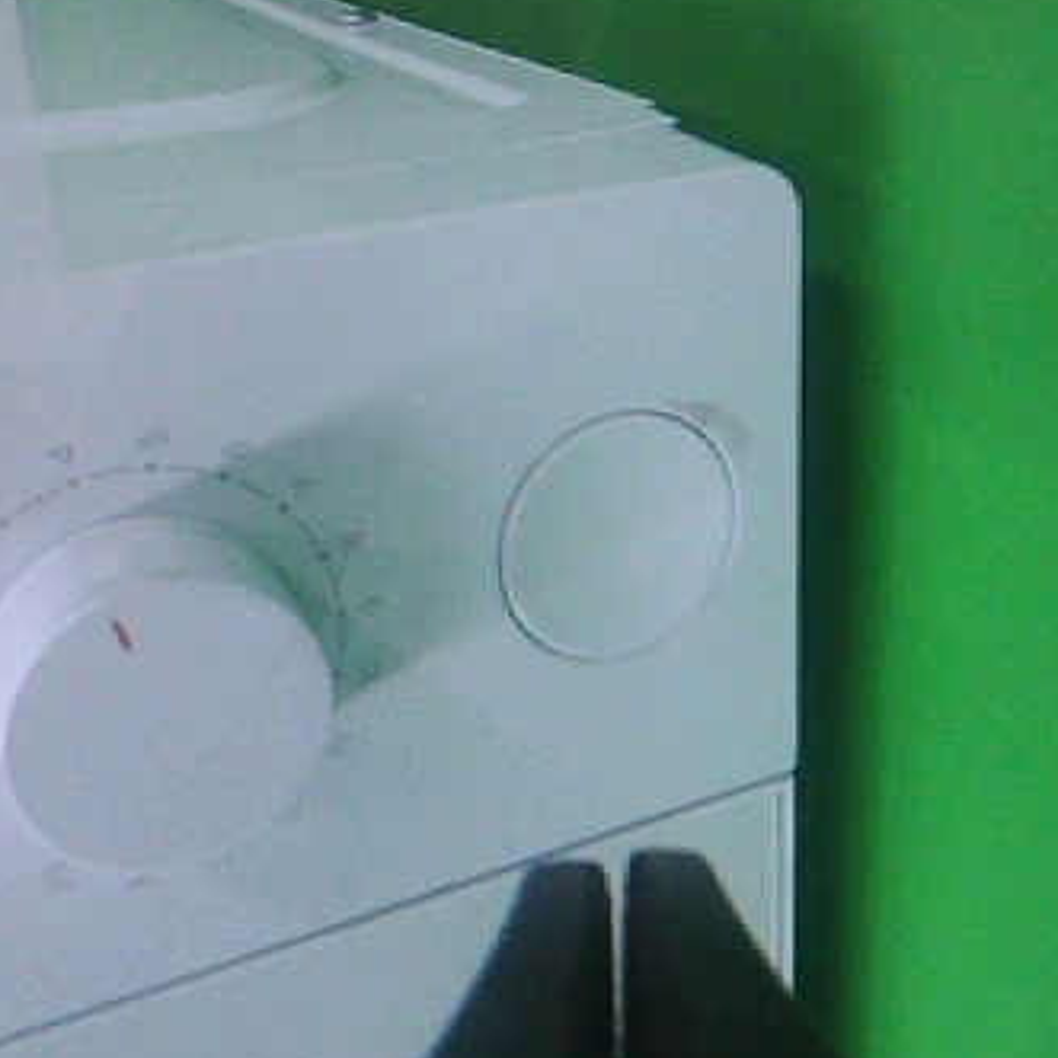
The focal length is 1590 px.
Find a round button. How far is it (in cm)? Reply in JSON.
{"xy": [618, 532], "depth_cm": 21.2}
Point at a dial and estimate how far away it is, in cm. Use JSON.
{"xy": [164, 701], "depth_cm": 17.6}
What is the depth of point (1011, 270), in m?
0.198
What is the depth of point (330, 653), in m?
0.201
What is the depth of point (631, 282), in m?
0.200
